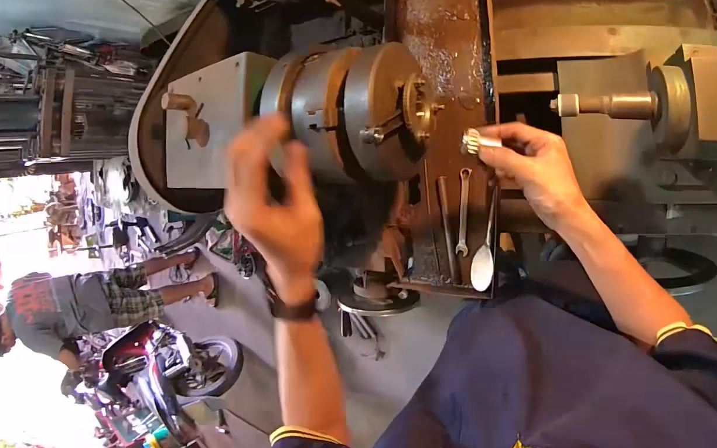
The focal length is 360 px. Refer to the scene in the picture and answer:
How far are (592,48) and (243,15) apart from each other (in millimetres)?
657

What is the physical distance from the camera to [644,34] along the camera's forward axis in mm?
333

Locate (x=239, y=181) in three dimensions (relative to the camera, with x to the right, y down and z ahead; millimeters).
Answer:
(-92, -31, 266)

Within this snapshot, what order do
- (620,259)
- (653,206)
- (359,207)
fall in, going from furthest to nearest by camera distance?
(359,207) → (653,206) → (620,259)

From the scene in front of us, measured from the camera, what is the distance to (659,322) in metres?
0.270

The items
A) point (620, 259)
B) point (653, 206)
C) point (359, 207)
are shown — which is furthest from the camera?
point (359, 207)

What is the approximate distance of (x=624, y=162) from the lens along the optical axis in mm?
395

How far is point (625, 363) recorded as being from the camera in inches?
9.87

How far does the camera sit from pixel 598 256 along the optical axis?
0.294 metres

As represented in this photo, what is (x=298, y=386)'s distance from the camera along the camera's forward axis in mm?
358

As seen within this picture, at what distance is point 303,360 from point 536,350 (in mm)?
243

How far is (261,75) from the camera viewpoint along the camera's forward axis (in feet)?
1.261

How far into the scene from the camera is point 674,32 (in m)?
0.301

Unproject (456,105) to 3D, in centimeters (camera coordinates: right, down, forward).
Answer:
(14.9, -18.1, 51.6)

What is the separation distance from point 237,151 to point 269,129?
3.1cm

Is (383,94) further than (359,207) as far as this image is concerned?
No

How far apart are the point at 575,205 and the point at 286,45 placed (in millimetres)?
633

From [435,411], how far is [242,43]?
0.732 m

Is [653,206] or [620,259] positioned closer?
[620,259]

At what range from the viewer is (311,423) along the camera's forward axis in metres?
0.360

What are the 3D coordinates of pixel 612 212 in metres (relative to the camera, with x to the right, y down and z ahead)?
(0.373, -0.008, 0.438)

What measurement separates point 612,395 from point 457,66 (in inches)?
19.26
